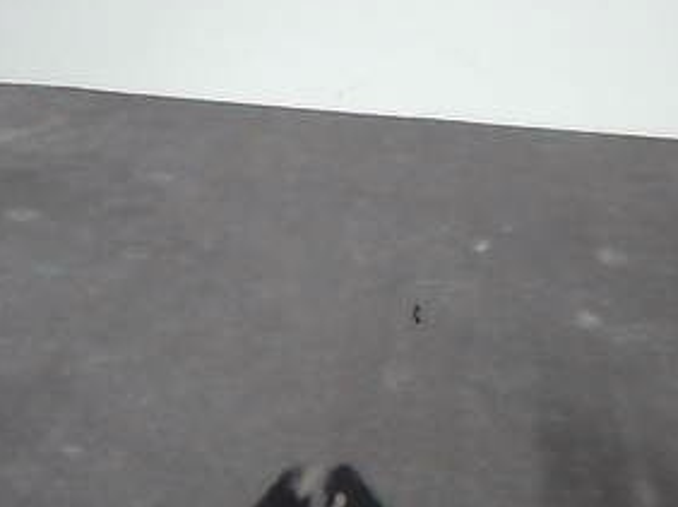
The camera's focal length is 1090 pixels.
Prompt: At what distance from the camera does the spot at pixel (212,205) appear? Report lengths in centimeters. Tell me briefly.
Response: The camera is separated from the spot at pixel (212,205) by 59.1 cm.

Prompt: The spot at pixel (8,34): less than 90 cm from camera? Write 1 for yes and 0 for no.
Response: 1

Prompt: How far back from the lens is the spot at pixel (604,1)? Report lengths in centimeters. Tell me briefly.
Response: The camera sees the spot at pixel (604,1) at a depth of 69.9 cm.

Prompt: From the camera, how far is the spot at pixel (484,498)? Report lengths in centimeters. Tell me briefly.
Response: The camera sees the spot at pixel (484,498) at a depth of 37.2 cm.

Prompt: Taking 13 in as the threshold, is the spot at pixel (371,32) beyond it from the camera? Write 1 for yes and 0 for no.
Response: 1

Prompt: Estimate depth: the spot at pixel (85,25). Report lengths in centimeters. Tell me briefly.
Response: Relative to the camera, the spot at pixel (85,25) sits at a depth of 73.4 cm.

